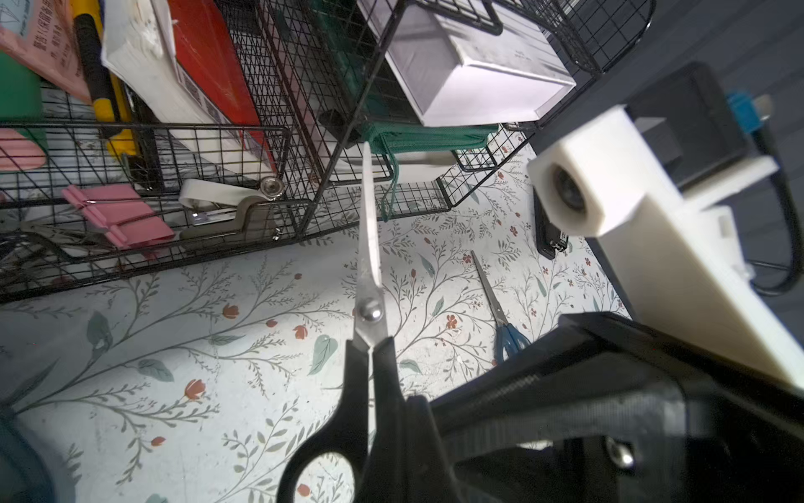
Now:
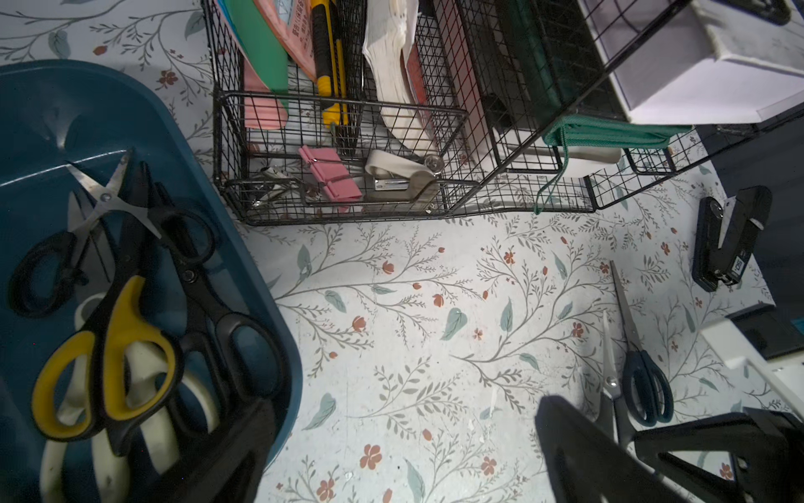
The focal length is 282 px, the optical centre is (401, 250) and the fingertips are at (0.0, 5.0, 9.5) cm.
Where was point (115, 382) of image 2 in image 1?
out of view
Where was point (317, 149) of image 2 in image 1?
[100, 188]
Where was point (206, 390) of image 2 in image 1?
out of view
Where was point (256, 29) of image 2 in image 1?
out of view
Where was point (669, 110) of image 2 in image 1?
[459, 112]
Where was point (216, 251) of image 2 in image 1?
out of view
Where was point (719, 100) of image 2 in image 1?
[496, 102]
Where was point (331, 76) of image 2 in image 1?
[112, 98]
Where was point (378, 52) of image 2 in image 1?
[127, 64]
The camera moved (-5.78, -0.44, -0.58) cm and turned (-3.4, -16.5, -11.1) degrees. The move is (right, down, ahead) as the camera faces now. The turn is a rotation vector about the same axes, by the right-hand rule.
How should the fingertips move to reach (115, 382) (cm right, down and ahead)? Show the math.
Match in image 1: out of view, so can't triangulate
Depth: about 16.0 cm
Right of the camera: about -16.3 cm
Down from the camera: about 7.0 cm
From the fingertips = (right, down, depth) - fingertips = (-16.3, 7.0, 16.0) - (0.0, 5.0, 9.5) = (-16.3, 2.0, 6.5) cm
Between the fingers? no
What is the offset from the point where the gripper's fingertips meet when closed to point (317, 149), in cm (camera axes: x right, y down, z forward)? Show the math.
Match in image 1: (100, 188)
Lens distortion: small
Corrected for the turn = (100, 188) rotated by (3.4, 16.5, 11.1) degrees = (246, 145)
Parallax in x = 246 - 317 = -71 px
Pixels from centre = 246 - 401 = -155 px
Depth = (focal length * move right - pixels from centre * move ahead) / parallax = (282 * (-5.78) - (-155) * (-0.58)) / (-71) = (-1629.96 - 89.9) / (-71) = -1719.86 / (-71) = 24.2 cm
Right of the camera: about -7.2 cm
Down from the camera: about -8.1 cm
From the fingertips = (right, down, depth) - fingertips = (-7.2, -8.1, 24.2) - (0.0, 5.0, 9.5) = (-7.2, -13.1, 14.7) cm
Between the fingers? no
